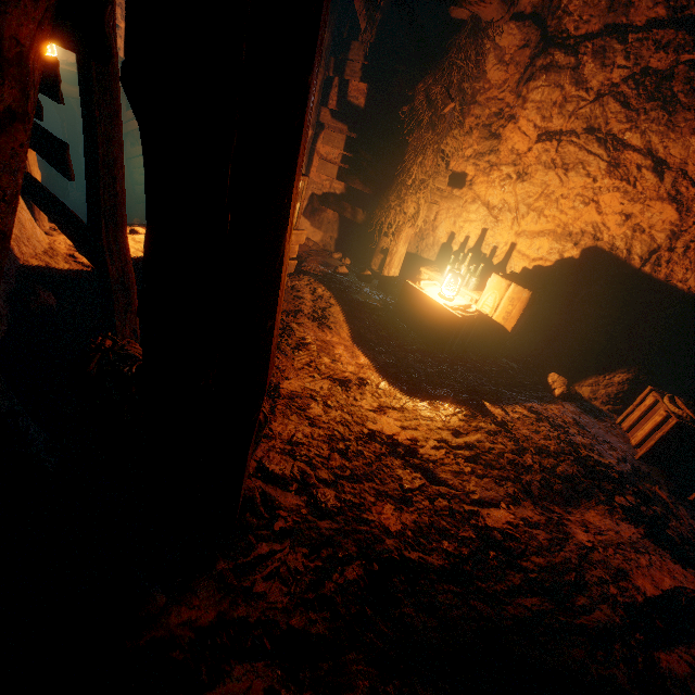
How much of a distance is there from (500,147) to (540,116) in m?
0.53

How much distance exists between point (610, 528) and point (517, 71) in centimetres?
524

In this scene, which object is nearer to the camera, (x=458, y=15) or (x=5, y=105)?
(x=5, y=105)

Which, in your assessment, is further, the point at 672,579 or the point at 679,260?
the point at 679,260

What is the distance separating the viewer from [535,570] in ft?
7.54

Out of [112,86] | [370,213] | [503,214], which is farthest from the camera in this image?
[370,213]

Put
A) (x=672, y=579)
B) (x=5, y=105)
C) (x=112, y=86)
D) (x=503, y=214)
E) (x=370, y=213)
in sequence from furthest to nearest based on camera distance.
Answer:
(x=370, y=213), (x=503, y=214), (x=672, y=579), (x=112, y=86), (x=5, y=105)

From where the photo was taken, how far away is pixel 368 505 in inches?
99.9

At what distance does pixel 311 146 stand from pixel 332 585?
6904 millimetres

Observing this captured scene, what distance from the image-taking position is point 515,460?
3168 millimetres

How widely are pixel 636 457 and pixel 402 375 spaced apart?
264 centimetres

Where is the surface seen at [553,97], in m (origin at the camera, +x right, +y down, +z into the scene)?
(2.49, -3.03, 4.20)

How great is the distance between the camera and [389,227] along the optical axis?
18.1 ft

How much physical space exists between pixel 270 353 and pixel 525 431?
10.2ft

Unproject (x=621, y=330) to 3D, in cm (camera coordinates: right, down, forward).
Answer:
(351, -22, 445)

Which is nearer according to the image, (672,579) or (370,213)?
(672,579)

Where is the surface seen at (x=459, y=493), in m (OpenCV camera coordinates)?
(0.88, 1.15, 2.73)

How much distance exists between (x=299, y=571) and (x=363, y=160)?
644 centimetres

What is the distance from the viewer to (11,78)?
1196 millimetres

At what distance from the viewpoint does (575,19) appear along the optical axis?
3.67 m

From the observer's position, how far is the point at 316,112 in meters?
6.20

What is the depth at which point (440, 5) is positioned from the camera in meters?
4.80

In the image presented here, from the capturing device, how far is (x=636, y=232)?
421 cm
